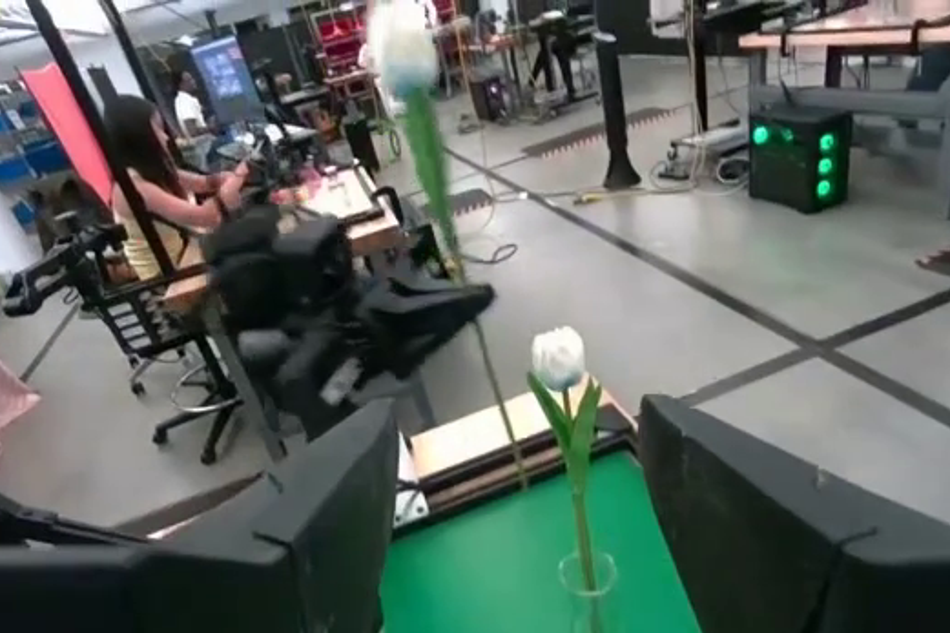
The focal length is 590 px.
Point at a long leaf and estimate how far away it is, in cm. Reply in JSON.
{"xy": [560, 429], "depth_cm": 49.7}
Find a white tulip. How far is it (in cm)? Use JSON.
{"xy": [557, 347], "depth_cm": 47.3}
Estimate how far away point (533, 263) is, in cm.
352.6
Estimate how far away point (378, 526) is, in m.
0.09
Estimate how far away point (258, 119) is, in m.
3.09
